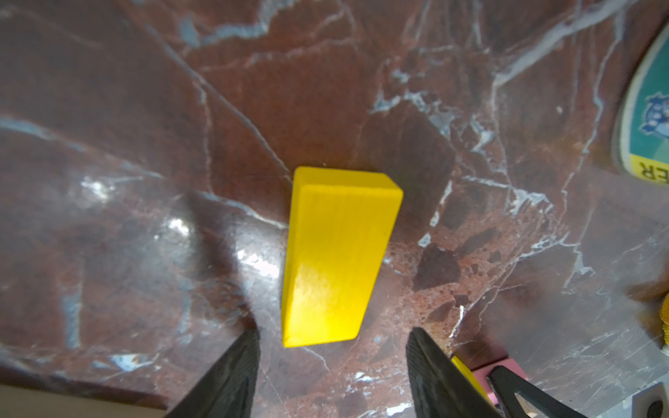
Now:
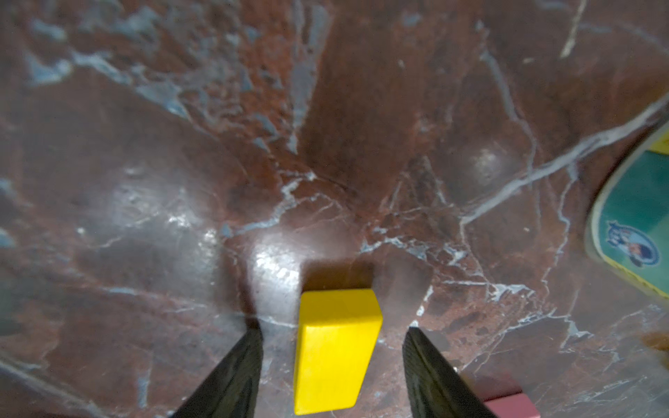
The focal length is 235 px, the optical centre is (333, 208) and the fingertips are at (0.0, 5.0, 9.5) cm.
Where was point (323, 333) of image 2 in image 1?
[327, 198]
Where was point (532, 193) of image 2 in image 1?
[574, 51]
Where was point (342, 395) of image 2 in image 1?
[344, 320]
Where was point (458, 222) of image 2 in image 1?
[491, 81]
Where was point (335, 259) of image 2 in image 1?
[340, 118]
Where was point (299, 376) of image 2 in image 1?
[291, 277]
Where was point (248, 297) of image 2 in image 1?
[222, 169]
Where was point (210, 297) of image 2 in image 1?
[167, 160]
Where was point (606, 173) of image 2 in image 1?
[650, 37]
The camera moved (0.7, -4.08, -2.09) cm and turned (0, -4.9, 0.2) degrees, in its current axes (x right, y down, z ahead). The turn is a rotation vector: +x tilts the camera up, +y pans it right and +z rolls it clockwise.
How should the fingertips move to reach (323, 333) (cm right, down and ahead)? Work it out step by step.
Match in image 1: (327, 198)
Lens distortion: small
With the camera's turn undone = (327, 198) rotated by (0, 4.9, -0.2) degrees = (347, 198)
Disparity in y = 198 - 333 = -135 px
Pixels from centre = 198 - 208 = -10 px
Depth = (focal length · move down - pixels from centre · move ahead) / disparity = (235 · (-4.08) - (-10) · (-2.09)) / (-135) = (-958.8 - 20.9) / (-135) = -979.7 / (-135) = 7.3 cm
Right of the camera ≈ -0.3 cm
Down from the camera ≈ 3.6 cm
From the fingertips = (right, down, depth) - fingertips = (-0.3, 3.6, 7.3) - (0.0, 5.0, 9.5) = (-0.3, -1.4, -2.2) cm
Would closing now pinch that exact spot? no
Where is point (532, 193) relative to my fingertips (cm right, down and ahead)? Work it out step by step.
Match in image 1: (574, 51)
Lens distortion: small
With the camera's turn undone = (574, 51) rotated by (0, 4.9, -0.2) degrees = (619, 34)
Disparity in y = 34 - 193 = -159 px
Pixels from centre = 34 - 208 = -174 px
Depth = (focal length · move down - pixels from centre · move ahead) / disparity = (235 · (-4.08) - (-174) · (-2.09)) / (-159) = (-958.8 - 363.66) / (-159) = -1322.46 / (-159) = 8.3 cm
Right of the camera = (x - centre x) · depth / focal length = (532 - 333) · 8.3 / 235 = 7.0 cm
Down from the camera = (y - centre y) · depth / focal length = (193 - 208) · 8.3 / 235 = -0.5 cm
From the fingertips = (right, down, depth) - fingertips = (7.0, -0.5, 8.3) - (0.0, 5.0, 9.5) = (7.0, -5.5, -1.2) cm
Would closing now pinch that exact spot? no
